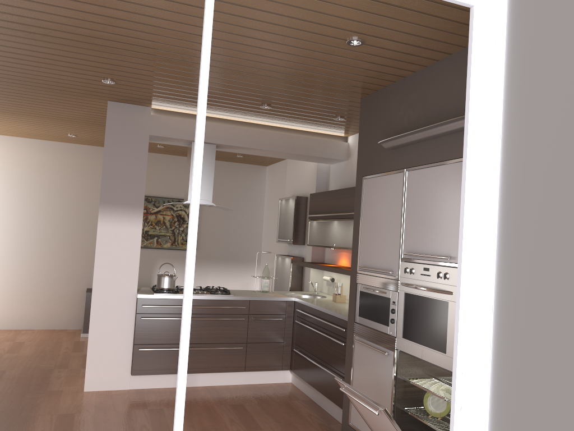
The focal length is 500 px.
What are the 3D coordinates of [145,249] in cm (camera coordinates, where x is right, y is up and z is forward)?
(-217, -52, 761)

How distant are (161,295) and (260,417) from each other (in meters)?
1.46

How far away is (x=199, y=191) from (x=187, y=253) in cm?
20

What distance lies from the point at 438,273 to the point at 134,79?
9.02 ft

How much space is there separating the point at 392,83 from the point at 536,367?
2.31 meters

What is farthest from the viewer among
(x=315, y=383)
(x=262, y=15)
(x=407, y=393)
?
(x=315, y=383)

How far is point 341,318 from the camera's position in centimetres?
420

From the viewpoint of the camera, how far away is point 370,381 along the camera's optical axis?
11.9 ft

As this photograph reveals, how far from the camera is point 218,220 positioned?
801 centimetres

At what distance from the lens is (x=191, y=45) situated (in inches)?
124

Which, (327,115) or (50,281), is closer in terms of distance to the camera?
(327,115)

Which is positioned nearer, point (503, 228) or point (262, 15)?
point (503, 228)

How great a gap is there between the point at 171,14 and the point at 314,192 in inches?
137

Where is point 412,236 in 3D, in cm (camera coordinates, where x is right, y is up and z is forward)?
(83, -14, 329)

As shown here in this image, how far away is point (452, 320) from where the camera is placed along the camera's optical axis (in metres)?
2.83

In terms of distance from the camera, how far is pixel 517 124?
195 centimetres

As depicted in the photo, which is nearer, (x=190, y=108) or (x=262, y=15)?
(x=262, y=15)

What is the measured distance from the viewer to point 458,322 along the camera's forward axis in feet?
6.25

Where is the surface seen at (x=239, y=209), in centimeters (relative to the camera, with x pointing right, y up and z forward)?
(-78, 11, 814)

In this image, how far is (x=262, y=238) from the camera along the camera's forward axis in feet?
27.1

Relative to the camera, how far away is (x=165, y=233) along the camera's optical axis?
303 inches

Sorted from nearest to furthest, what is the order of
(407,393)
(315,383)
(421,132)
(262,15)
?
(262,15) < (421,132) < (407,393) < (315,383)

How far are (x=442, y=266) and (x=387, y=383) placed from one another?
1.00m
